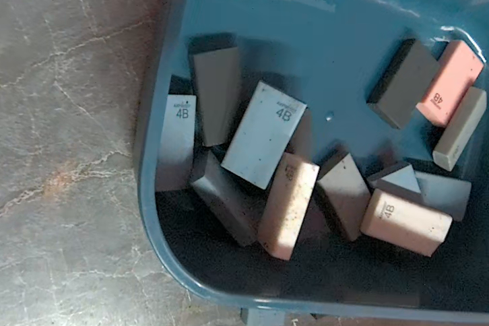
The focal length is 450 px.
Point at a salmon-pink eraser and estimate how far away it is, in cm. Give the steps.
Location: (459, 62)
Opposite edges: (429, 121), (469, 48)
Size in the image = √((469 - 429)² + (121 - 48)²) = 83 px
Real size ≈ 4.9 cm
Depth = focal length · real size / size in the image = 450 · 4.9 / 83 = 26.6 cm
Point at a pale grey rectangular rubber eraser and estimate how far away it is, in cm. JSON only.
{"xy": [454, 138], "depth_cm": 27.0}
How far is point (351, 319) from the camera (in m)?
0.290
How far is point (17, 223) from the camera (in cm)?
21.7
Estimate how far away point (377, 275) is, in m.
0.244
